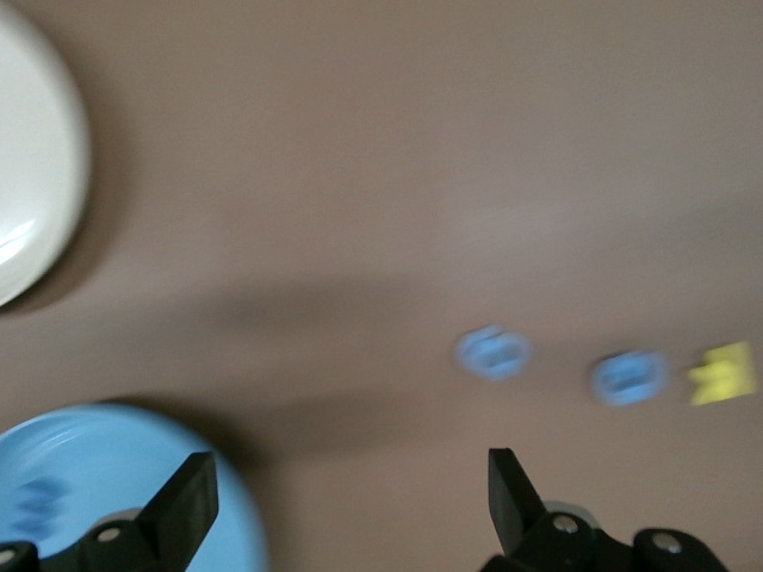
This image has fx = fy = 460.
offset to the blue plate at <84, 464>, gripper frame (m; positive means left and up and forward) = (0.164, -0.055, 0.099)
offset to the cream plate at <43, 125>, gripper frame (m; count left and up and forward as positive) = (0.186, 0.141, 0.121)
